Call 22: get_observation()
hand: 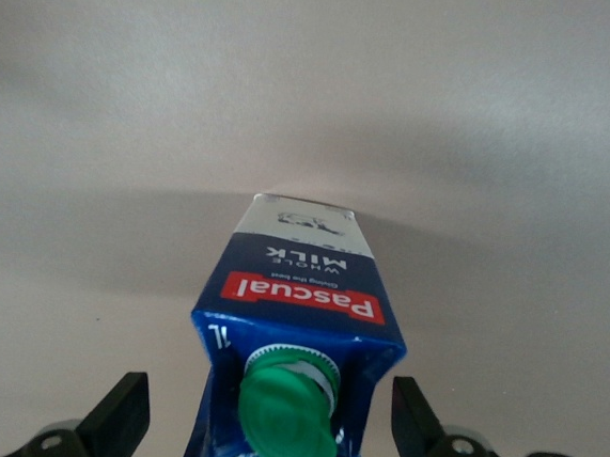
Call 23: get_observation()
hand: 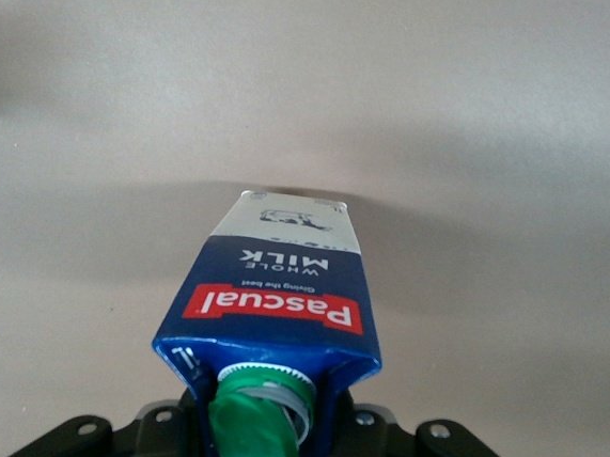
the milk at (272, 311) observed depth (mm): 124
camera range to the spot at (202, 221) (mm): 352
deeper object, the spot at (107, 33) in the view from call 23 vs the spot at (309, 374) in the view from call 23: spot at (107, 33) in the view from call 23
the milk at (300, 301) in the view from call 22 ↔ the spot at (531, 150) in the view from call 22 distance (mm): 243
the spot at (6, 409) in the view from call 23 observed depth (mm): 402
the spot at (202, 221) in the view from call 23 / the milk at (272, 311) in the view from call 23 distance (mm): 243
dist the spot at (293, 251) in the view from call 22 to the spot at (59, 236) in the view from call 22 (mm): 221
